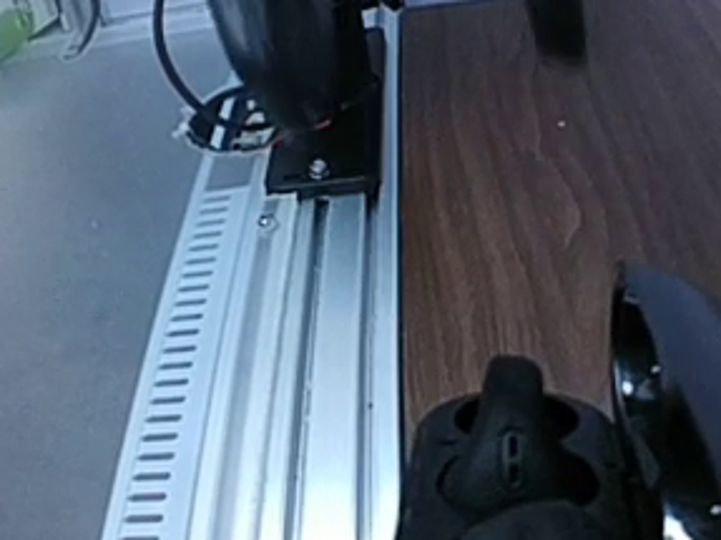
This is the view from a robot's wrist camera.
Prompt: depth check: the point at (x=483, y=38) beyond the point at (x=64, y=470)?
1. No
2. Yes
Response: 2

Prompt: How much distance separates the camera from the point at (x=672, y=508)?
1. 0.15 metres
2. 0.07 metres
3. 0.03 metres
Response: 2

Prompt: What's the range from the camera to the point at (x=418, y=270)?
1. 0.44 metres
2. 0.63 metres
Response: 1

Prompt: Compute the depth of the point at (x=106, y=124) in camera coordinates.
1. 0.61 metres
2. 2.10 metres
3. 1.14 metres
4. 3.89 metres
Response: 1

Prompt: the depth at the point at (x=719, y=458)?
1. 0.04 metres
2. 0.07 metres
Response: 2

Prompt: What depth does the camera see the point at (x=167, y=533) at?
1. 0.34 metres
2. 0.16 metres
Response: 1

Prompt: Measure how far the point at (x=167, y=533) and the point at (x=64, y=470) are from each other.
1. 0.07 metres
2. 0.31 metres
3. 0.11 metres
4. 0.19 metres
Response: 1

